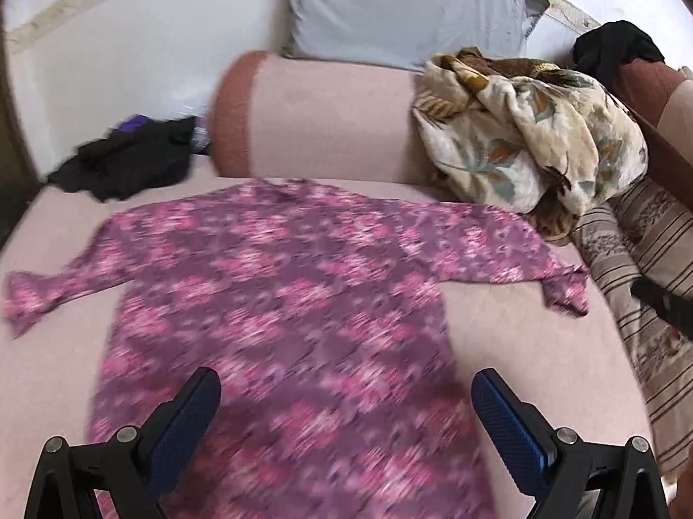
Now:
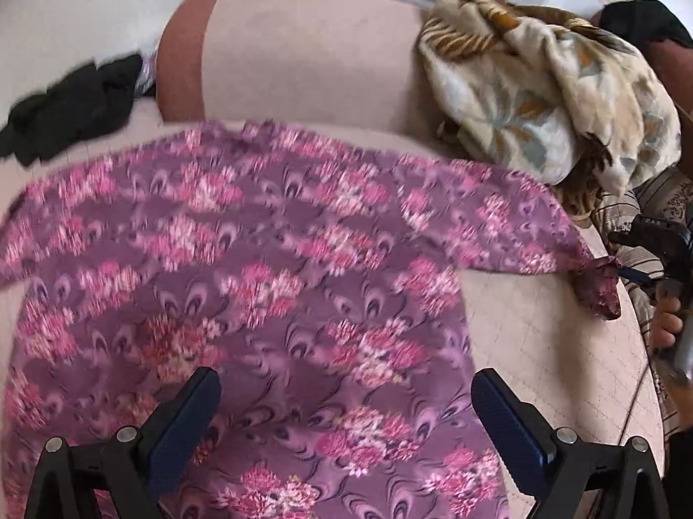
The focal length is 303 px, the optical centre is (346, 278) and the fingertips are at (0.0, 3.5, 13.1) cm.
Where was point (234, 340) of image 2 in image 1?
[288, 324]
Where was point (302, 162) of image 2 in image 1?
[330, 210]
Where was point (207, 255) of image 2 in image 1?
[267, 272]
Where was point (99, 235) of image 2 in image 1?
[186, 256]
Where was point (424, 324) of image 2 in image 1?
[412, 314]
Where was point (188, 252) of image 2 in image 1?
[254, 270]
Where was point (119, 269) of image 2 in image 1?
[203, 279]
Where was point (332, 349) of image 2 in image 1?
[351, 329]
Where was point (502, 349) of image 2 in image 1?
[476, 336]
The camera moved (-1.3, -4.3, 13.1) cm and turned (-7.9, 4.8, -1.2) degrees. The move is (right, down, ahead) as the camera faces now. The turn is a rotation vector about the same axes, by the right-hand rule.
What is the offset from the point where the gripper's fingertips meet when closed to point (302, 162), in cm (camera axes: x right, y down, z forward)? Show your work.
In image 1: (330, 210)
Lens distortion: small
Corrected for the turn = (330, 210) rotated by (7.9, -4.8, 1.2) degrees = (305, 163)
Parallax in x = 305 - 302 = 3 px, too small to triangulate
Depth by eye ≈ 31.8 cm
Right of the camera ≈ -4.9 cm
Down from the camera ≈ -13.0 cm
From the fingertips = (right, down, depth) - fingertips = (-4.9, -13.0, 31.8) - (0.0, 3.5, 13.1) = (-4.9, -16.5, 18.7) cm
Between the fingers? no
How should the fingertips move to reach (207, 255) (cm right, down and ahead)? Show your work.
In image 1: (267, 272)
Lens distortion: too large to triangulate
Depth by eye ≈ 24.3 cm
Right of the camera ≈ -12.0 cm
Down from the camera ≈ -2.0 cm
From the fingertips = (right, down, depth) - fingertips = (-12.0, -2.0, 24.3) - (0.0, 3.5, 13.1) = (-12.0, -5.5, 11.2) cm
Between the fingers? no
